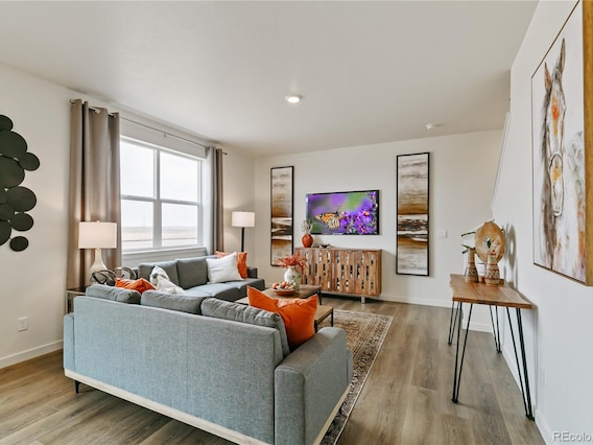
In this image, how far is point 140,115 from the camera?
389 cm

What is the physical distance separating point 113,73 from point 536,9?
330 centimetres

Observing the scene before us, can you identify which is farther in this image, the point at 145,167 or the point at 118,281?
the point at 145,167

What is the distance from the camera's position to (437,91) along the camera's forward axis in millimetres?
3265

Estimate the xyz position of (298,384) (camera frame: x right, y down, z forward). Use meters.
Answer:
(0.00, 0.73, 1.40)

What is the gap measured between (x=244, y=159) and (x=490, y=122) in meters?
4.01

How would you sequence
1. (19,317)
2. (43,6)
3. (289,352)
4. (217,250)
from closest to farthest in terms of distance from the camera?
1. (289,352)
2. (43,6)
3. (19,317)
4. (217,250)

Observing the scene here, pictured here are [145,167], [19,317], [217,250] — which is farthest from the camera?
[217,250]

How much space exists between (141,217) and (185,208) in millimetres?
790

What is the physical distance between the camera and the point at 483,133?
15.2 feet

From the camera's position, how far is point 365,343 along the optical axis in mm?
3279

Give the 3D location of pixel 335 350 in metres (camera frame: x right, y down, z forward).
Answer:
(0.22, 0.73, 1.80)

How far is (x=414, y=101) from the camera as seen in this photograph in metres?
3.52

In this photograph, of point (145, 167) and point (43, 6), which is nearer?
point (43, 6)

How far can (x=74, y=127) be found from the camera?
10.3ft

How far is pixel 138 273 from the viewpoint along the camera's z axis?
138 inches

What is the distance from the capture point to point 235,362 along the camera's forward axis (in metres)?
1.55

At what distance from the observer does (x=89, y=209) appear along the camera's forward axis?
3217mm

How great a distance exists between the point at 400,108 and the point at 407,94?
1.23 feet

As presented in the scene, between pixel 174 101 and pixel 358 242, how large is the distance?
11.6 ft

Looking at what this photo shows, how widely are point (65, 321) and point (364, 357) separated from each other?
249cm

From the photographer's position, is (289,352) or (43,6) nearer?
(289,352)

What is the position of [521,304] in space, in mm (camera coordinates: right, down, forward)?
(1435, 525, 2047)
